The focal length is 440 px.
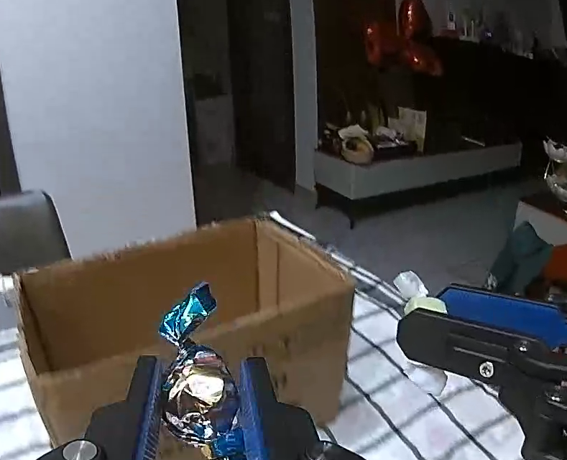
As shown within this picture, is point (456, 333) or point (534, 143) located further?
point (534, 143)

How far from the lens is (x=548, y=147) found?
1838 mm

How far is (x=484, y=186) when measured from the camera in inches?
129.06

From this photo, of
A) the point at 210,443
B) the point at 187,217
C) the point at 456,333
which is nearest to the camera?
the point at 210,443

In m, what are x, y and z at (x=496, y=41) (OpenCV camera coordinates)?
(1.866, -1.589, 3.206)

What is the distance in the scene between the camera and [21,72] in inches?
44.07

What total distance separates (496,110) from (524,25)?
1.14 meters

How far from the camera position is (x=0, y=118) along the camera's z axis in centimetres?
113.2

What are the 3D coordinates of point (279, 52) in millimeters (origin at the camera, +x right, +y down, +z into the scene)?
(7, -1218, 2879)

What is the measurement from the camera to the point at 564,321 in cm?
13.6

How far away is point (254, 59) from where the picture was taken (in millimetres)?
3187

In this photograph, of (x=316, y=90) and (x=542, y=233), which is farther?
(x=316, y=90)

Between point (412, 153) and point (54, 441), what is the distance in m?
2.69

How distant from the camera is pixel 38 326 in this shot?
0.33 meters

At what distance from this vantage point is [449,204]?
9.774 ft

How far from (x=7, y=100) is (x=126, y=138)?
0.42m

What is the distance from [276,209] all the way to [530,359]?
273.8 cm

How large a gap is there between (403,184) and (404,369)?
2341 mm

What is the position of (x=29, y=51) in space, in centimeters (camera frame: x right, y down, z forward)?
(-74.7, -56.8, 110.8)

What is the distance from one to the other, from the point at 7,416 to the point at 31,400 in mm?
33

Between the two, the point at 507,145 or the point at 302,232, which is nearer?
the point at 302,232

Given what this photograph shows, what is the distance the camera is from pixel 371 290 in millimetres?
588

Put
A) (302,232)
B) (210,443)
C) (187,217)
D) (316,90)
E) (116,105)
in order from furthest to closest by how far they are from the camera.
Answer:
(316,90), (187,217), (116,105), (302,232), (210,443)
